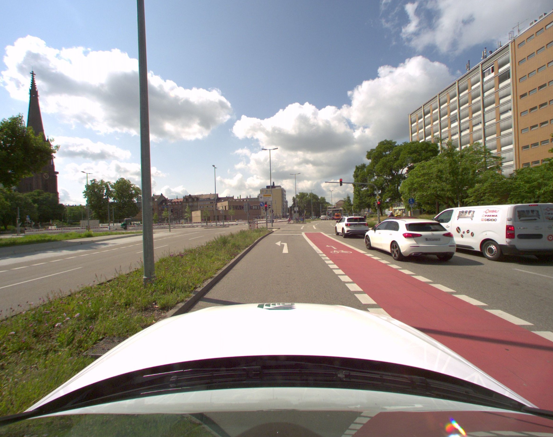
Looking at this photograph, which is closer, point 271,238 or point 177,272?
point 177,272

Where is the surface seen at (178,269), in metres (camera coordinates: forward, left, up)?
(5.63, 2.44, -1.24)

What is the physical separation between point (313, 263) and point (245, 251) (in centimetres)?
335

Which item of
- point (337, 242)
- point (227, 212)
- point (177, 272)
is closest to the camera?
point (177, 272)

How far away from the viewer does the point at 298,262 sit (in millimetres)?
7584

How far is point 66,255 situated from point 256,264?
11.6 m

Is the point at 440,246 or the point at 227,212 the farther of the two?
the point at 227,212

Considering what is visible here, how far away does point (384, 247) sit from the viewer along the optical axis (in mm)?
8943

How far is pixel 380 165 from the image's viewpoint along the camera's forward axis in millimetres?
55369

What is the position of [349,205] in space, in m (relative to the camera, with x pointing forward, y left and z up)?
(48.04, -15.23, 2.77)

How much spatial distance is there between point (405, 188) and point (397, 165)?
96.1ft

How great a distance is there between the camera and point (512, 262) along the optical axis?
7247 millimetres

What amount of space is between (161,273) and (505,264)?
9.81 metres

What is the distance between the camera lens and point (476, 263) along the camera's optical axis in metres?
7.18

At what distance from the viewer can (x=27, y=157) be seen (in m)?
17.6

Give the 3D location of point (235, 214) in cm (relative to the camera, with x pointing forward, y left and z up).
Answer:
(7611, 1368, 135)

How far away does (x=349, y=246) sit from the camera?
11736 millimetres

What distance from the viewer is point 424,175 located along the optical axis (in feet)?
79.7

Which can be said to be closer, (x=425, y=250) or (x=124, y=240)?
(x=425, y=250)

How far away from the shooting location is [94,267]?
301 inches

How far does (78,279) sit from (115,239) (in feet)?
51.8

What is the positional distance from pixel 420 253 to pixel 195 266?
6.98 metres

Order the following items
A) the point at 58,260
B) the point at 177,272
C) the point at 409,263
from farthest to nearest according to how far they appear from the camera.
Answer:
1. the point at 58,260
2. the point at 409,263
3. the point at 177,272
